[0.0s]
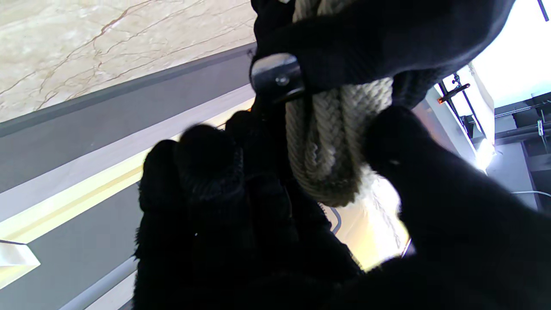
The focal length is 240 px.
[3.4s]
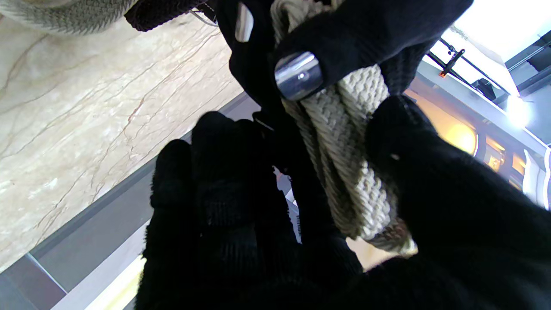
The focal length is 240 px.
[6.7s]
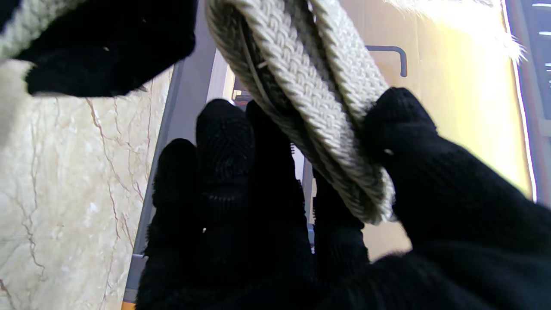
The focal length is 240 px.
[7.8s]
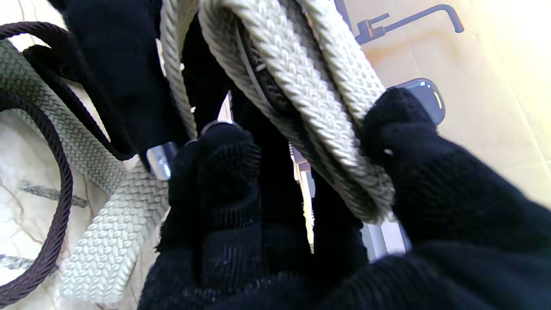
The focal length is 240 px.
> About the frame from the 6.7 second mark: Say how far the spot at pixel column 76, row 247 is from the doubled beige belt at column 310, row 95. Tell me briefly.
Approximately 0.362 m.
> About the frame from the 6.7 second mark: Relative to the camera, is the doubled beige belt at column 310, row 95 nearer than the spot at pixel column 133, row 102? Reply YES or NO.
YES.
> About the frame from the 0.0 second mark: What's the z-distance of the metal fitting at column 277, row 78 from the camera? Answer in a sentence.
It's 0.072 m away.
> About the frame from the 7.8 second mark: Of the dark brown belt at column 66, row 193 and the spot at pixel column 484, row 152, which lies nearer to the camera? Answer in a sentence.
I'd say the dark brown belt at column 66, row 193.
